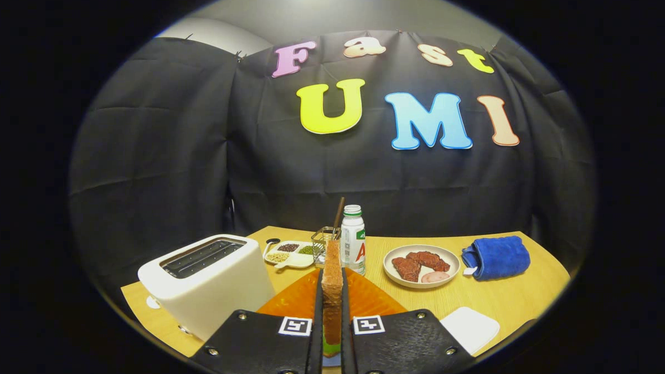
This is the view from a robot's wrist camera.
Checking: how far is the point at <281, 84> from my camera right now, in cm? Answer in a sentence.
The range from the camera to the point at <281, 84> is 81.4 cm.
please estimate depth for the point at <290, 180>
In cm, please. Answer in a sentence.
The point at <290, 180> appears at a camera distance of 80.3 cm.
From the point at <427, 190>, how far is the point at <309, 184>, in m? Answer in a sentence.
The point at <427, 190> and the point at <309, 184> sit about 0.498 m from each other.
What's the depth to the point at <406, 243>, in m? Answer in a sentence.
The camera is separated from the point at <406, 243> by 0.583 m.
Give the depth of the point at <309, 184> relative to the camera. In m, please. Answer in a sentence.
From the lens, the point at <309, 184> is about 0.781 m away.
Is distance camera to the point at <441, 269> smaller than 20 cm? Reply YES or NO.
NO
